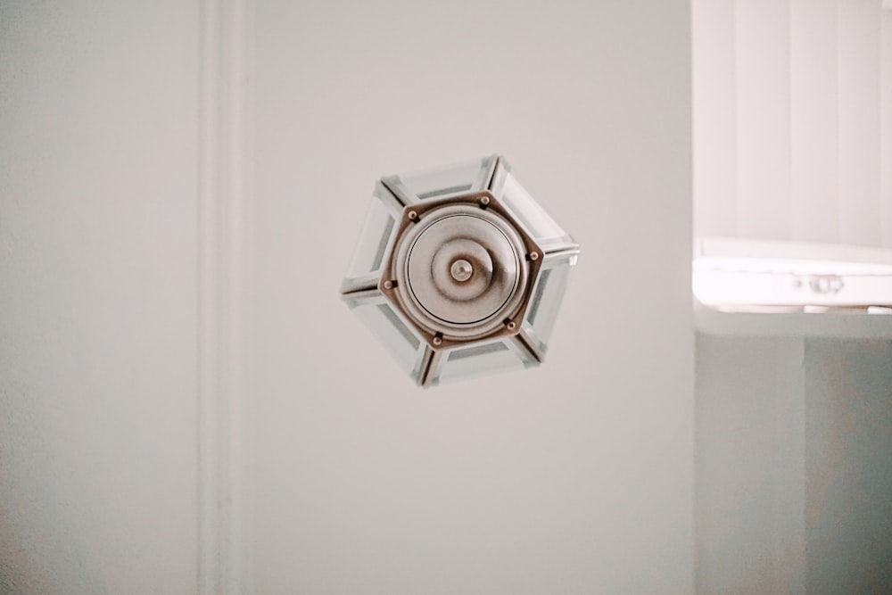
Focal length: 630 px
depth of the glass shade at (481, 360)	67.4 centimeters
